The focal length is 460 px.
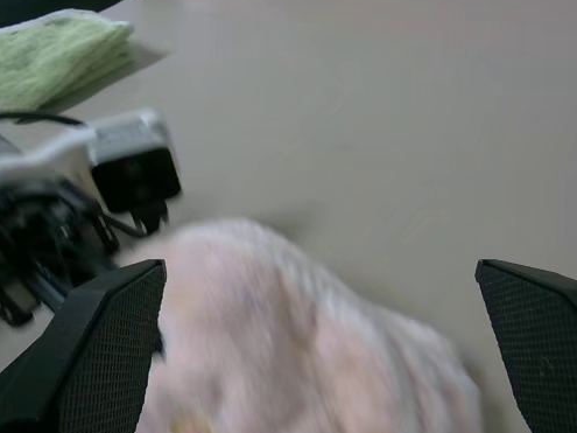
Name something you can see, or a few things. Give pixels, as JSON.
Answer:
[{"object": "towel", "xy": [290, 379]}]

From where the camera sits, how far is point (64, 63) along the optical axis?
45.4cm

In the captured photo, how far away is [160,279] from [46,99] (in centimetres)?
43.2

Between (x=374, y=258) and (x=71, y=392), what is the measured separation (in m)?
0.201

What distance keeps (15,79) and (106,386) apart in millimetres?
472

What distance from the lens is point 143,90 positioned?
0.461m

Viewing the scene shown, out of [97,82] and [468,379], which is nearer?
[468,379]

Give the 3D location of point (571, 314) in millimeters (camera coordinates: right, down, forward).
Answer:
(44, 15, 72)

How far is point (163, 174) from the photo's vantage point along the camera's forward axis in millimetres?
232

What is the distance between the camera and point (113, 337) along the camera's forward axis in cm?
7.3

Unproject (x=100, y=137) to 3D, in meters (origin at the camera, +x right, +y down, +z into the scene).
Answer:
(-0.092, -0.039, 0.222)

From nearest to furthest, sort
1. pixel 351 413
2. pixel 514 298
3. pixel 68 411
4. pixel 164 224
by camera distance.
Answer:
pixel 68 411
pixel 514 298
pixel 351 413
pixel 164 224

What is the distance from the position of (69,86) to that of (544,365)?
504mm

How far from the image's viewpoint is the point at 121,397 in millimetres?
74

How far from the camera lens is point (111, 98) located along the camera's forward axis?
18.01 inches

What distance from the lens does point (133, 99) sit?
449 millimetres

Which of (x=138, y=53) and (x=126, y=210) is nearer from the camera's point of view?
(x=126, y=210)

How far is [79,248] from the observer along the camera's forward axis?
190 mm
